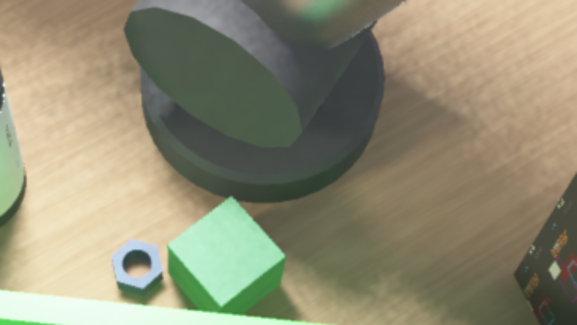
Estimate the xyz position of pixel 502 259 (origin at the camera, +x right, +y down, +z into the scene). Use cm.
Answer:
(11.8, 5.4, 79.8)

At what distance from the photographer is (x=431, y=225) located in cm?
80.3

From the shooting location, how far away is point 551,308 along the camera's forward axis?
75.9cm

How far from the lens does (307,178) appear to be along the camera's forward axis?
0.777m

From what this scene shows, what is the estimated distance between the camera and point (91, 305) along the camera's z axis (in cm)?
64.4

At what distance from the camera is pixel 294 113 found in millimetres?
684

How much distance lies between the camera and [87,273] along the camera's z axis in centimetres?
77.7

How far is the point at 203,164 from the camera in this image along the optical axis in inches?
30.43

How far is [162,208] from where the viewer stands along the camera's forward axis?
2.612ft

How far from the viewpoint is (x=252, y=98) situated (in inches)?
27.39

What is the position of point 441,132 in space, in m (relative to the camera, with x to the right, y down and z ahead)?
(0.088, -0.017, 0.828)
